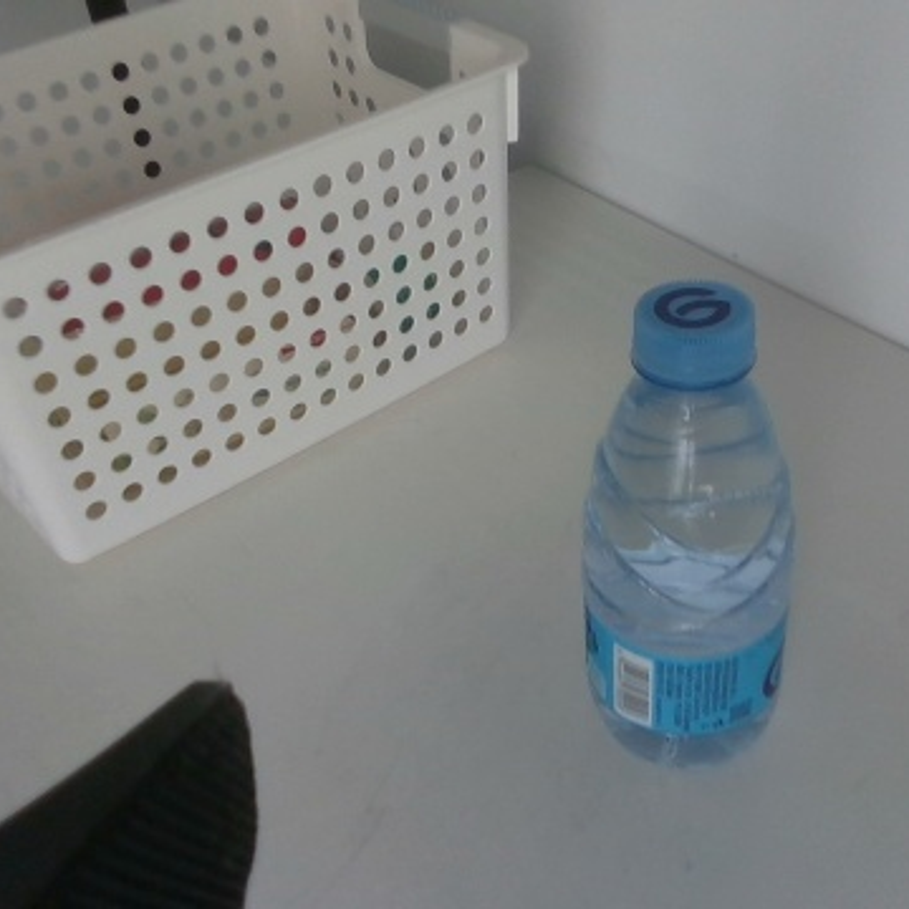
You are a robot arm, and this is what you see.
Question: For the bottle seen at x=688, y=546, what's the left/right correction for the gripper?
Answer: 3.2cm to the right

Question: How big is the sideways gap from the hand to the dustbin seen at x=213, y=279, and which way?
Answer: 13.4cm to the left

Question: How far must you still advance to be level with the bottle seen at x=688, y=546?
Answer: approx. 18.2cm

